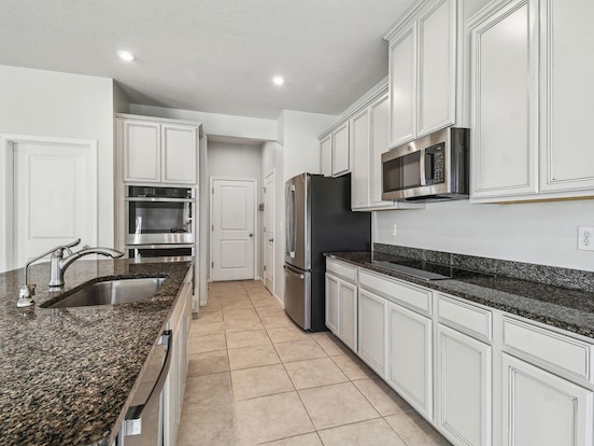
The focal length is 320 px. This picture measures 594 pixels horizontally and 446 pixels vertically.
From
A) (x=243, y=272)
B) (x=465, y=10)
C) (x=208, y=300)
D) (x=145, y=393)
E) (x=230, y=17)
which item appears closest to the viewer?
(x=145, y=393)

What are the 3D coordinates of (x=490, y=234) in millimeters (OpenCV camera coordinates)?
(1259, 73, 2040)

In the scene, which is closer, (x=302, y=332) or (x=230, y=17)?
(x=230, y=17)

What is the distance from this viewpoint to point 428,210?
2.67m

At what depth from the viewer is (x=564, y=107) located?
1.31m

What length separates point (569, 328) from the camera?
1056mm

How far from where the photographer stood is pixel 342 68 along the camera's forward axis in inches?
124

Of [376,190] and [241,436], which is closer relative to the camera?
[241,436]

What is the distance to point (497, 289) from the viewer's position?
5.16ft

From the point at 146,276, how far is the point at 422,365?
67.5 inches

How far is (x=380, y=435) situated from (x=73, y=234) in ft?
11.4

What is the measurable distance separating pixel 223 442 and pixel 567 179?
217cm

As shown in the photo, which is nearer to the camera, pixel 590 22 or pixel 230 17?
pixel 590 22

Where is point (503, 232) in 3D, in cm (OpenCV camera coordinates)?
(128, 6, 194)

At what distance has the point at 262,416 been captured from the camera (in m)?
2.06

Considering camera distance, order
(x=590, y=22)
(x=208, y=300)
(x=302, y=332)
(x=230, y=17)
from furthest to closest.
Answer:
(x=208, y=300)
(x=302, y=332)
(x=230, y=17)
(x=590, y=22)

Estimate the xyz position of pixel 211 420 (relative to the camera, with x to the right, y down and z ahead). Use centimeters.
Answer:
(-53, 122, 202)

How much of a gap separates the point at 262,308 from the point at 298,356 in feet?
5.26

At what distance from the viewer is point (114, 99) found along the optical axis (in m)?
3.61

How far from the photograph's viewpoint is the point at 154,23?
2506mm

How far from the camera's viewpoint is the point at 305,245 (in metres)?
3.40

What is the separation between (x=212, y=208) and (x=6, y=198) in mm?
3058

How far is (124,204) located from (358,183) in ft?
8.71
